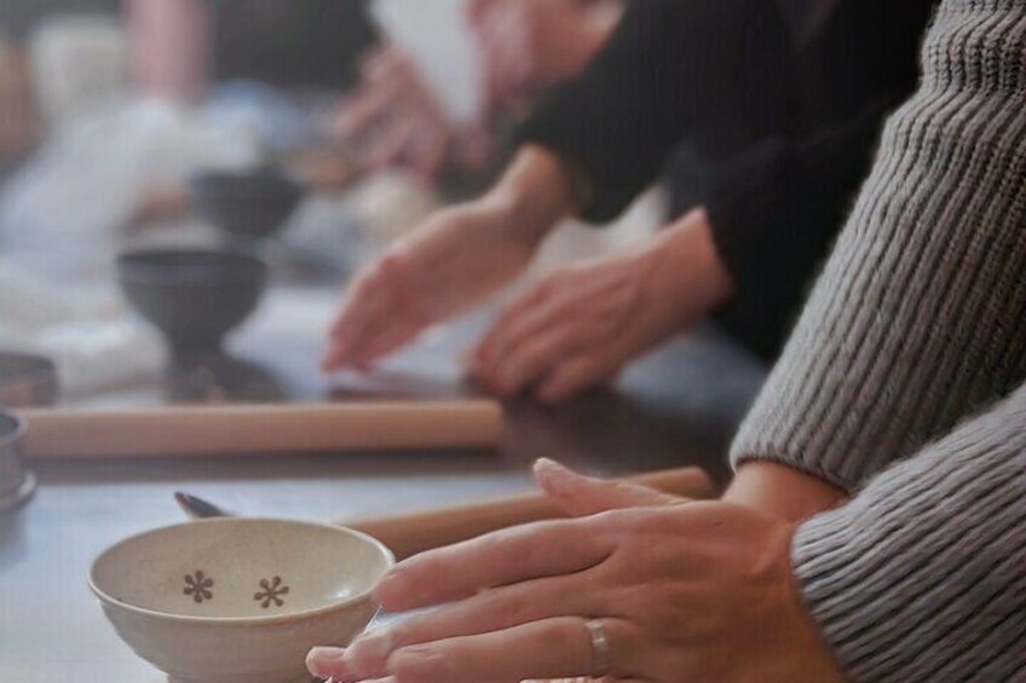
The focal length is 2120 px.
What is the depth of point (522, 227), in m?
1.802
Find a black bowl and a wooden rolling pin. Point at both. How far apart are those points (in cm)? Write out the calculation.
Black bowl: pixel (192, 291), depth: about 167.7 cm
Wooden rolling pin: pixel (264, 429), depth: about 150.2 cm
Gap across the image: about 12.7 cm
Depth gap = 167.7 - 150.2 = 17.5 cm
Distance = sqrt(gap across the image^2 + depth gap^2) = sqrt(12.7^2 + 17.5^2) = 21.6 cm
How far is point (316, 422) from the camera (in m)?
1.518
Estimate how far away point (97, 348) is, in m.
1.640
